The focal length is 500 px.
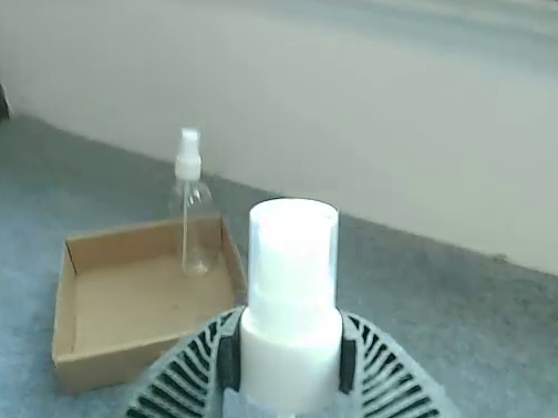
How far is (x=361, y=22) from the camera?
0.46 meters

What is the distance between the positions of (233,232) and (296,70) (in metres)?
0.19

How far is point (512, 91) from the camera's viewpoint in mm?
430

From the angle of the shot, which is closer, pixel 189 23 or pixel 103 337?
pixel 103 337

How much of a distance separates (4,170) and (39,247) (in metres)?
0.17

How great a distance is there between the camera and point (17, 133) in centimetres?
73.1

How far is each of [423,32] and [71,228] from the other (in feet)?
1.36

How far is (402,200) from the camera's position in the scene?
1.767ft

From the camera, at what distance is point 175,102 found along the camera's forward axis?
0.62m

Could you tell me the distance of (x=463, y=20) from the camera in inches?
16.50

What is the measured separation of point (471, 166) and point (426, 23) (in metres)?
0.14

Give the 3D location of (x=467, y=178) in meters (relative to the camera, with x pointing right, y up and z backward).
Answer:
(0.189, 0.031, -0.491)

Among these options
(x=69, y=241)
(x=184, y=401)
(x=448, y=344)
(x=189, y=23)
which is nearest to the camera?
(x=184, y=401)

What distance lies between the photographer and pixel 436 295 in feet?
1.57

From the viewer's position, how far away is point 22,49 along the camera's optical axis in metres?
0.69

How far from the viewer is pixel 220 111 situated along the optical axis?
59.0 cm

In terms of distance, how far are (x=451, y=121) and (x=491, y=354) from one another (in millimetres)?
218

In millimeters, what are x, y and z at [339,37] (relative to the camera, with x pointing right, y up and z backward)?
(58, 164, -479)

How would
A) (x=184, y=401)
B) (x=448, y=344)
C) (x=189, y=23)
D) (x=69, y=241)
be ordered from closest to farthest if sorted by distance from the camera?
(x=184, y=401) < (x=448, y=344) < (x=69, y=241) < (x=189, y=23)

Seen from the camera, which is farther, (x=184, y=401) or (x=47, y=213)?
(x=47, y=213)

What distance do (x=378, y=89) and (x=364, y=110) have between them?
2.7 cm

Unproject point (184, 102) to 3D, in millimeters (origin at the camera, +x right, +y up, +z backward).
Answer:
(-112, 127, -610)
